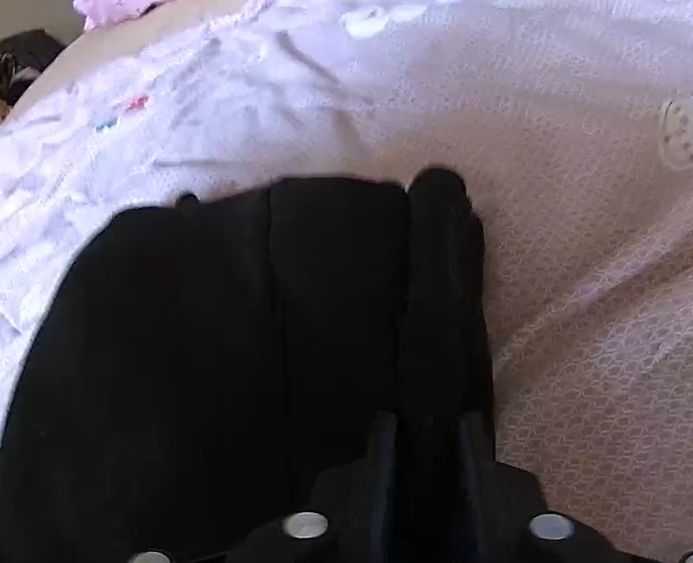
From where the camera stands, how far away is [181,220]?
0.225m

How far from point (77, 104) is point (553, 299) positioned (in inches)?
23.33

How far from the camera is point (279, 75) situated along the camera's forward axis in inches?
14.78

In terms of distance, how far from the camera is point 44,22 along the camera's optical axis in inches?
86.45

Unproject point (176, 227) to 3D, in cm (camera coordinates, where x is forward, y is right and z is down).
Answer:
(22.1, -7.7, -2.4)

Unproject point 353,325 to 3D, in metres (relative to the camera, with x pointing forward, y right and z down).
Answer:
(0.147, 0.002, 0.013)

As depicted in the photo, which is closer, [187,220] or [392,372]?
[392,372]

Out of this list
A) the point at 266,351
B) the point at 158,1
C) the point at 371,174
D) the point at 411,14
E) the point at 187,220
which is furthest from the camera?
the point at 158,1

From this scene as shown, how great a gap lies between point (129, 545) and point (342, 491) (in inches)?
3.85

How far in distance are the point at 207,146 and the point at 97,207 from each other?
0.106 metres

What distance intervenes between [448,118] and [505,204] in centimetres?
7.7

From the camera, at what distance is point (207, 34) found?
0.522 m

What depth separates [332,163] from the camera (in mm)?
276

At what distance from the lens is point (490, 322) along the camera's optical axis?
0.572 feet

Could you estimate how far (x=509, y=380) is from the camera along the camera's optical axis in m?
0.158

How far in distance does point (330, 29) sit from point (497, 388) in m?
0.340

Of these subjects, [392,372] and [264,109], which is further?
[264,109]

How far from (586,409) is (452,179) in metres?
0.086

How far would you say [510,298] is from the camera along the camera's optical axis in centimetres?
17.7

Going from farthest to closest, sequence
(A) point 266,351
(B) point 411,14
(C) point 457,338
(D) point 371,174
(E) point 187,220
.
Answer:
(B) point 411,14
(D) point 371,174
(E) point 187,220
(A) point 266,351
(C) point 457,338

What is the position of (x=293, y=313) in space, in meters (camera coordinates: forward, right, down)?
(0.157, -0.017, 0.010)

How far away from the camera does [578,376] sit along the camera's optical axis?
0.149 meters

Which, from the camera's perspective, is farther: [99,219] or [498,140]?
[99,219]
